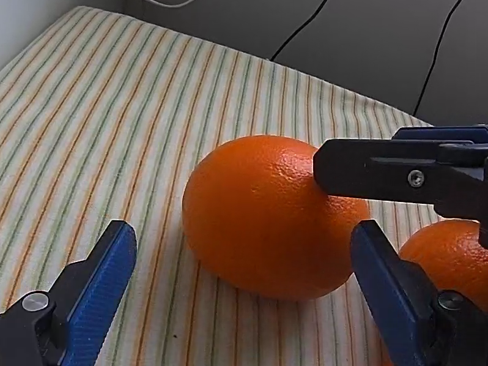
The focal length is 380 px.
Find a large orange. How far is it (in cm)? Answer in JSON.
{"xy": [258, 222], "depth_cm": 12.1}
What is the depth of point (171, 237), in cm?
15.6
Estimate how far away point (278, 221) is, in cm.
12.1
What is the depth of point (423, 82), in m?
0.461
